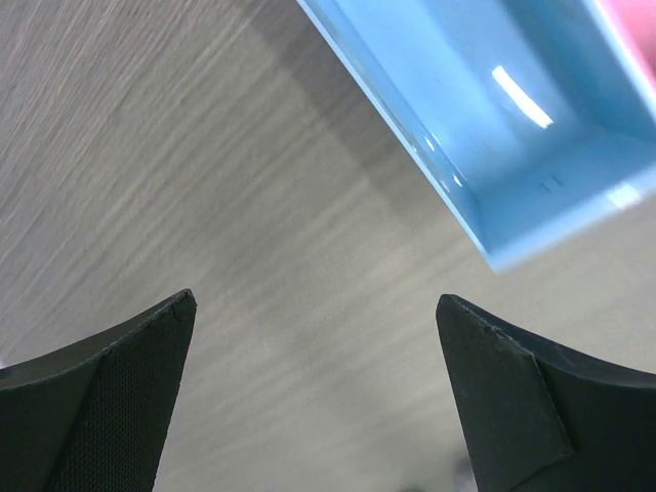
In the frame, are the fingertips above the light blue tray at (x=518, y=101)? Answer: No.
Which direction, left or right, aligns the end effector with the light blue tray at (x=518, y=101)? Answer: Looks like right.
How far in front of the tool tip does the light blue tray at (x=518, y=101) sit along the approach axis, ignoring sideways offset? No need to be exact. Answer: 10cm more.
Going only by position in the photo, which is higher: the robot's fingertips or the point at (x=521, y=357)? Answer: In the photo, the robot's fingertips appear higher than the point at (x=521, y=357).
